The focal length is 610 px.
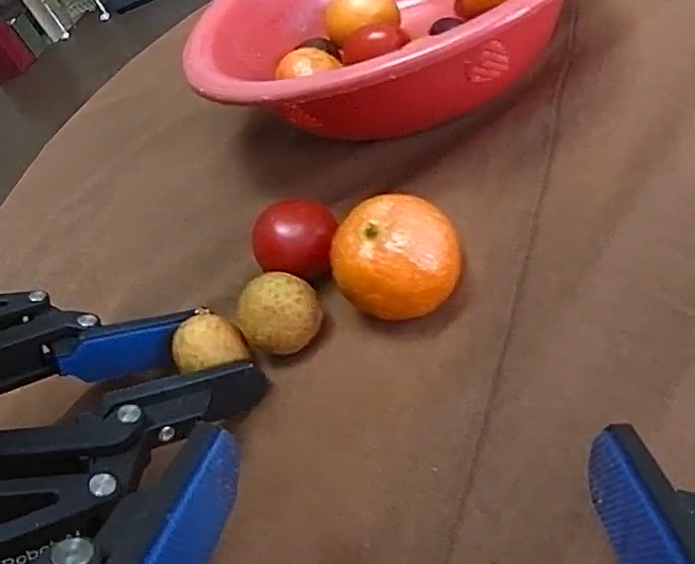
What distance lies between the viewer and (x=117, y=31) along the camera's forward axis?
224.6 centimetres

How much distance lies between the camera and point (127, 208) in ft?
1.03

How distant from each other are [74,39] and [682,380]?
117.47 inches

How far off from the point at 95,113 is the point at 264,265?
30.4cm

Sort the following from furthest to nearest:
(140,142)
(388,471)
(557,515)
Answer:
(140,142), (388,471), (557,515)

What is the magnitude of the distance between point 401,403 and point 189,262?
12.6 cm

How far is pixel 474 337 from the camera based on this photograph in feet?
0.58

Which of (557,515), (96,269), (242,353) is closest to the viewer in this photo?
(557,515)

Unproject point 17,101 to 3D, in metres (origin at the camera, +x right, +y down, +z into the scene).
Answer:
(-1.492, -0.790, 2.342)

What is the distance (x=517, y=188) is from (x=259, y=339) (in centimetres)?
10.3

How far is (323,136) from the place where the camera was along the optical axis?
25.7 centimetres

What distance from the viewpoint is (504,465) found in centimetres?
15.1

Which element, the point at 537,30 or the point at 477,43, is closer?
the point at 477,43

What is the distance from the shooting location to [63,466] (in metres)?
0.14

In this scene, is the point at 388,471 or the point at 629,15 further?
the point at 629,15

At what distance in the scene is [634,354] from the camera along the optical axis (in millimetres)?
153

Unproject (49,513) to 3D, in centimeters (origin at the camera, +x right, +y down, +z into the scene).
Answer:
(-7.1, 5.3, 12.3)

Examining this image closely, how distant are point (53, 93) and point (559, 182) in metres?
2.40

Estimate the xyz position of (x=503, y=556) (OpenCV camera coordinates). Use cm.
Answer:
(3.7, 6.9, 13.6)

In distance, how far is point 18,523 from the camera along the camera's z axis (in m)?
0.12

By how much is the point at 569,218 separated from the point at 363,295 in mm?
73

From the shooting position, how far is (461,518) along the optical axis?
0.15 meters
